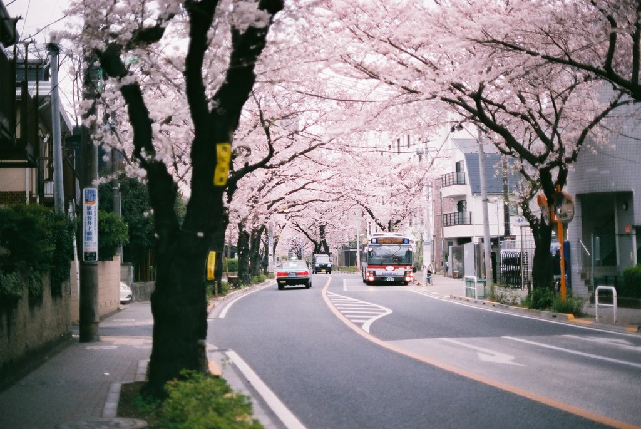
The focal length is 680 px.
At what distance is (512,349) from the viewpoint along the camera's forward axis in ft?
43.1

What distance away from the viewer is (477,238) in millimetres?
54094

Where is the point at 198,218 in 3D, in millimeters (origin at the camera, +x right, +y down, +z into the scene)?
(-1438, 44, 7977)

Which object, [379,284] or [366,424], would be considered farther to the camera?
[379,284]

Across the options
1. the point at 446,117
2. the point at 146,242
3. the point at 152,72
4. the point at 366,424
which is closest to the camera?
the point at 366,424

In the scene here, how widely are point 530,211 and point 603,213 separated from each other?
547cm

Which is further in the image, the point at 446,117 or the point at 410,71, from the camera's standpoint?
the point at 446,117

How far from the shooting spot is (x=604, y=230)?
1129 inches

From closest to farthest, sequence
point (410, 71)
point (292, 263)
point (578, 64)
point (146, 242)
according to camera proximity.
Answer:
point (578, 64) < point (410, 71) < point (146, 242) < point (292, 263)

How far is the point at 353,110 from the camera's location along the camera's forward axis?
22.1 metres

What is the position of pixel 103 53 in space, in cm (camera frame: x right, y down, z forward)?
(-276, -205, 863)

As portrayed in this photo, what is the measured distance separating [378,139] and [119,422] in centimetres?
2731

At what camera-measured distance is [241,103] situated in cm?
824

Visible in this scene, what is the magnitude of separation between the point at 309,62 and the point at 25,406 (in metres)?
10.7

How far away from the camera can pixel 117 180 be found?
75.5 feet

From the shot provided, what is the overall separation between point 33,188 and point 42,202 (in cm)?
54

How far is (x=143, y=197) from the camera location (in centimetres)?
3331

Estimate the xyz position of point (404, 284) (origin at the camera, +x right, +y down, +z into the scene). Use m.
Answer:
(5.43, 4.48, 43.78)

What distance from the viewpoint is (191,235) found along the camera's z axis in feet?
26.0

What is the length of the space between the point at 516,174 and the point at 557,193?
1184cm

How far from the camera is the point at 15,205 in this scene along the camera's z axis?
12.3m

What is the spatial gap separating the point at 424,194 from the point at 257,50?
60.3 meters

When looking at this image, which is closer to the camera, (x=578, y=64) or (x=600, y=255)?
(x=578, y=64)
